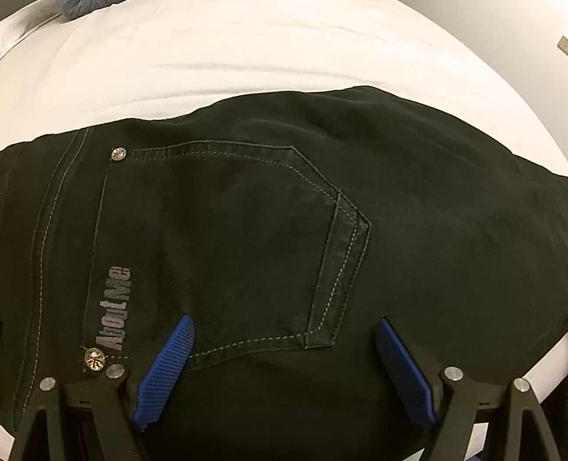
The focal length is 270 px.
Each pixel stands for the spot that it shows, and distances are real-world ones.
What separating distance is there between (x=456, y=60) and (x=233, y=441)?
2.239ft

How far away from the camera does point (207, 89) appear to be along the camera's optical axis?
0.679 feet

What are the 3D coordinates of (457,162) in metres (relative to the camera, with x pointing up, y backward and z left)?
(0.058, -0.187, -0.144)

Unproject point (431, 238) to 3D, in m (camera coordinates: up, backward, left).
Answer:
(-0.004, -0.149, -0.090)

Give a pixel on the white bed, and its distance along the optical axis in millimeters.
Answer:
[239,55], 240 millimeters

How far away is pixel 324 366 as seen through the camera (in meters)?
0.110

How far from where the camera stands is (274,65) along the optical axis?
23.7cm

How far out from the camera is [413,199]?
163mm

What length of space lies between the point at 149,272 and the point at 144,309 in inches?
0.73

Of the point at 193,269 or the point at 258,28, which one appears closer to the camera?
the point at 193,269

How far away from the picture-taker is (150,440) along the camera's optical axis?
0.277 ft

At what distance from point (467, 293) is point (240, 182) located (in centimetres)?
15.2

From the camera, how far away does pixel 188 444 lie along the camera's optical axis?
3.43 inches

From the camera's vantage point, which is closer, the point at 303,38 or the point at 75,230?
the point at 75,230

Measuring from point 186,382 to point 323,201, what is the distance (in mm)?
117

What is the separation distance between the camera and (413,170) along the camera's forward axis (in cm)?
17.5

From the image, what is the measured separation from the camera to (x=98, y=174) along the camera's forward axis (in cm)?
13.7

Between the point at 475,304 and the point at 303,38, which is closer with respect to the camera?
the point at 475,304
